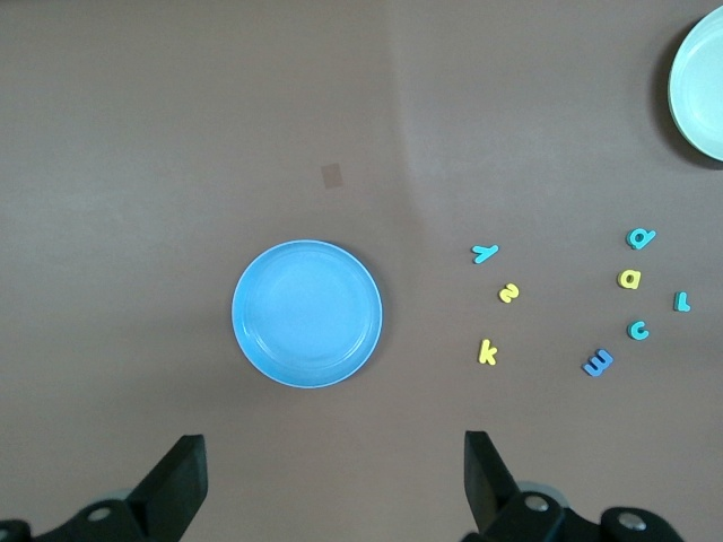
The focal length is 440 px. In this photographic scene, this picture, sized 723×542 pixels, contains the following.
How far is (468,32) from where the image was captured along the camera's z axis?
1.818ft

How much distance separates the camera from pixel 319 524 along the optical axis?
0.63 m

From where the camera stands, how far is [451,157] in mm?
572

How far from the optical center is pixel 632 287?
0.58 m

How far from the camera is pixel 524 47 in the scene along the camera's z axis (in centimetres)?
55.5

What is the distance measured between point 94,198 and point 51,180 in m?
0.06

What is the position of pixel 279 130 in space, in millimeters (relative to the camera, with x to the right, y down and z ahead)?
(-112, -191, 572)

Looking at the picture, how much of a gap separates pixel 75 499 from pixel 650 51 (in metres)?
1.00

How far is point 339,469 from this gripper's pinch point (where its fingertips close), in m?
0.51

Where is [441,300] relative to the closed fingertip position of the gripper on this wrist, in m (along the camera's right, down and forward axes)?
(0.113, -0.028, 0.430)

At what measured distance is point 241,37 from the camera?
559mm

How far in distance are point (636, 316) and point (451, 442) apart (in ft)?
1.01

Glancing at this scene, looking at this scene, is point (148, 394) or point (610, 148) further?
point (148, 394)

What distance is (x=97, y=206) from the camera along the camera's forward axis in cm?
58.7

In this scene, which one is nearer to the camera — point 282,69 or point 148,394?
point 282,69

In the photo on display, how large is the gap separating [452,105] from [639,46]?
248mm

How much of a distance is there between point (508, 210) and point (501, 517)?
52.2 cm

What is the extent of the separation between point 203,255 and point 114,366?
0.21 metres

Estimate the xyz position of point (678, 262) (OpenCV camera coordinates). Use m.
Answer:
(0.420, -0.018, 0.582)

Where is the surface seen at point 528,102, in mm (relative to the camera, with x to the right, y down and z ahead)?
(211, -225, 563)

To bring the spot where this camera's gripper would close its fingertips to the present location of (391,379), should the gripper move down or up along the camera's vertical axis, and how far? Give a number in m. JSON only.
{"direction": "down", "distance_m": 0.082}

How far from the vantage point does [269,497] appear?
0.63m

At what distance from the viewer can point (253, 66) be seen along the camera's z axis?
0.56 m

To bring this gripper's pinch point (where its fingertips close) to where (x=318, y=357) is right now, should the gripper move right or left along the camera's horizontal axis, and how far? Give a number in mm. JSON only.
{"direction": "left", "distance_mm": 54}
